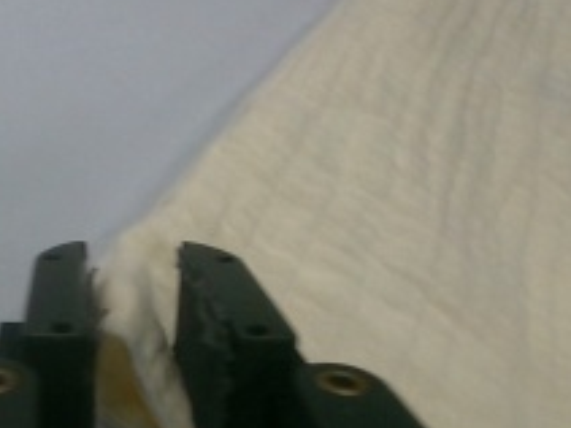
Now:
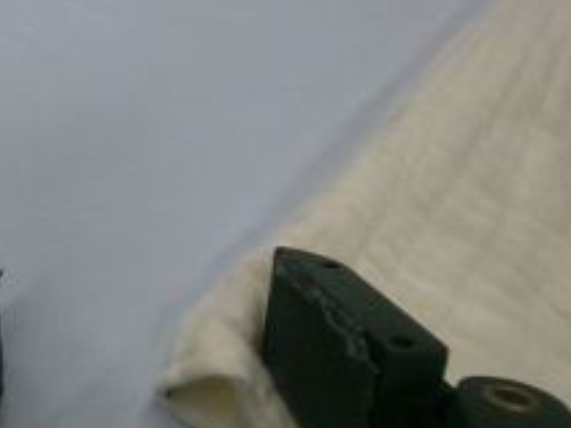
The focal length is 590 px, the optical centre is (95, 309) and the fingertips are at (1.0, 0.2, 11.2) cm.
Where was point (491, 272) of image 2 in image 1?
[328, 235]
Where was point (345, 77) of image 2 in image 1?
[204, 80]
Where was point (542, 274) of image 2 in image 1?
[370, 235]
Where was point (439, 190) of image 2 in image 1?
[280, 167]
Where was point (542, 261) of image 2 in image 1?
[369, 223]
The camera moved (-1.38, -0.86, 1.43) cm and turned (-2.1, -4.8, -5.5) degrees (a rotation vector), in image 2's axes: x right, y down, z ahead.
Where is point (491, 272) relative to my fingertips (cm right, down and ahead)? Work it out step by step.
Same point in image 1: (328, 235)
Lens distortion: small
Without the rotation = (328, 235) rotated by (2.1, 4.8, 5.5) degrees = (396, 236)
Shift in x = 396 − 491 = -95 px
Pixels from centre = 396 − 95 = 301 px
Depth = (focal length × move right − pixels from centre × move ahead) / shift = (590 × (-1.38) − 301 × 1.43) / (-95) = (-814.2 − 430.43) / (-95) = -1244.63 / (-95) = 13.1 cm
Right of the camera = (x − centre x) × depth / focal length = (491 − 95) × 13.1 / 590 = 8.8 cm
Down from the camera = (y − centre y) × depth / focal length = (272 − 309) × 13.1 / 590 = -0.8 cm
From the fingertips = (right, down, depth) − fingertips = (8.8, -0.8, 13.1) − (1.0, 0.2, 11.2) = (7.8, -1.0, 1.9) cm
Between the fingers? no
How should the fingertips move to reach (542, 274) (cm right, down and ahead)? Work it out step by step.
Same point in image 1: (370, 235)
Lens distortion: small
Without the rotation = (370, 235) rotated by (2.1, 4.8, 5.5) degrees = (441, 240)
Shift in x = 441 − 542 = -101 px
Pixels from centre = 441 − 95 = 346 px
Depth = (focal length × move right − pixels from centre × move ahead) / shift = (590 × (-1.38) − 346 × 1.43) / (-101) = (-814.2 − 494.78) / (-101) = -1308.98 / (-101) = 13.0 cm
Right of the camera ≈ 10.0 cm
Down from the camera ≈ -0.8 cm
From the fingertips = (right, down, depth) − fingertips = (10.0, -0.8, 13.0) − (1.0, 0.2, 11.2) = (9.0, -1.0, 1.8) cm
Between the fingers? no
